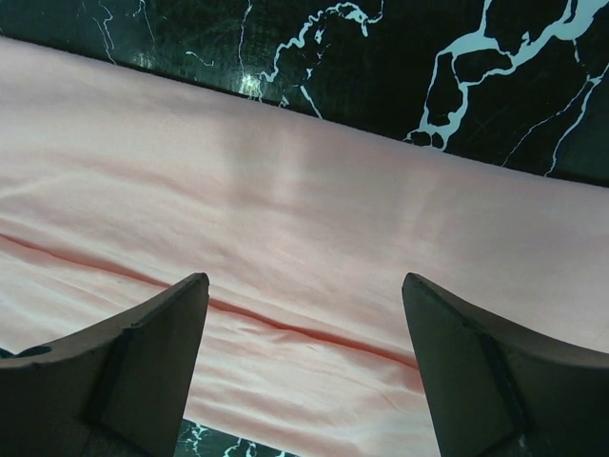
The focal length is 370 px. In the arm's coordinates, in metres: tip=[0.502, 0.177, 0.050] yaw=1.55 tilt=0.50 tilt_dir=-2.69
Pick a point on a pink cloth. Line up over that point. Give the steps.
Pink cloth: at (143, 181)
Spot straight below the gripper: (323, 239)
Gap right in the picture ≈ -0.095 m
Gap up in the picture ≈ 0.025 m
Picture right, in the arm's axes = (cos(yaw), sin(yaw)) = (cos(1.55), sin(1.55)) = (0.021, 1.000)
Picture up, in the arm's axes = (-sin(yaw), cos(yaw)) = (-1.000, 0.021)
Move = gap right * picture right + gap up * picture up = -0.095 * (0.021, 1.000) + 0.025 * (-1.000, 0.021) = (-0.027, -0.094) m
Target = tip + move = (0.502, 0.177) + (-0.027, -0.094) = (0.475, 0.083) m
Length of the move = sqrt((-0.027)^2 + (-0.094)^2) = 0.098 m
Already lined up (within 0.02 m)? 0.098 >= 0.02, so no
